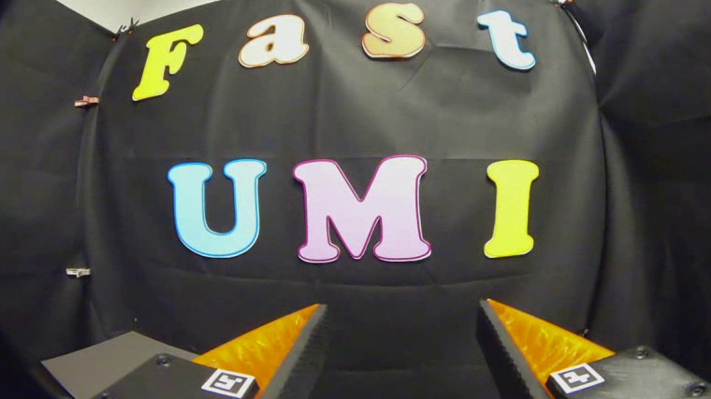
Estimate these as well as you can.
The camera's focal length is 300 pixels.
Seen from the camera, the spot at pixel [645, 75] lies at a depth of 18 inches.
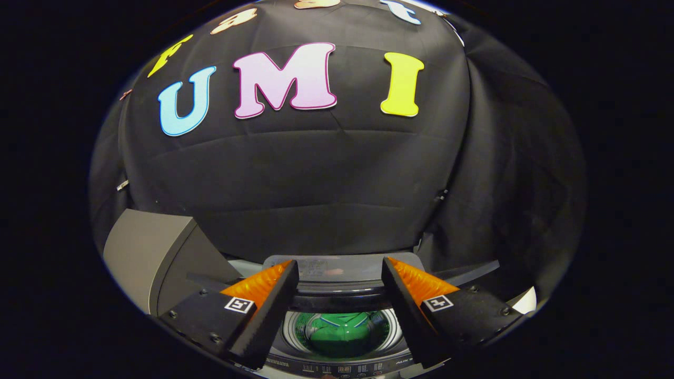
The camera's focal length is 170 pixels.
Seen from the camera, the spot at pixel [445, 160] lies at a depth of 26 inches.
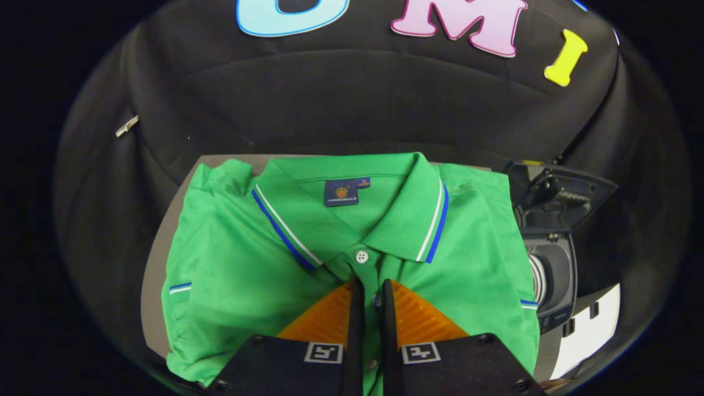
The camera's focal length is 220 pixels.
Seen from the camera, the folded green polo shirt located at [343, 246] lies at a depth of 7 inches.
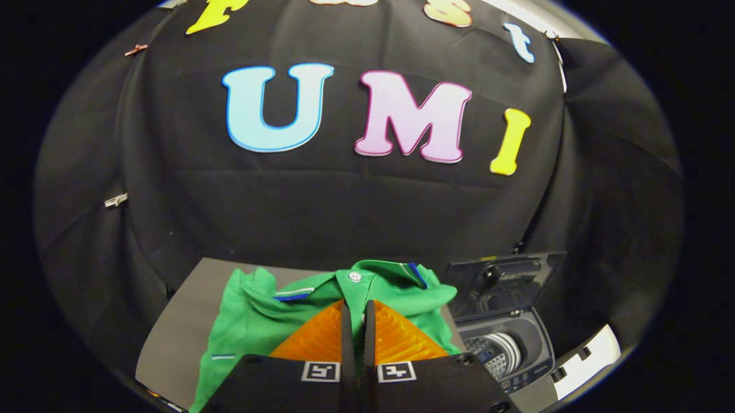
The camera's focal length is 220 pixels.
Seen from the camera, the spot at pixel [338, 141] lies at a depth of 24 inches.
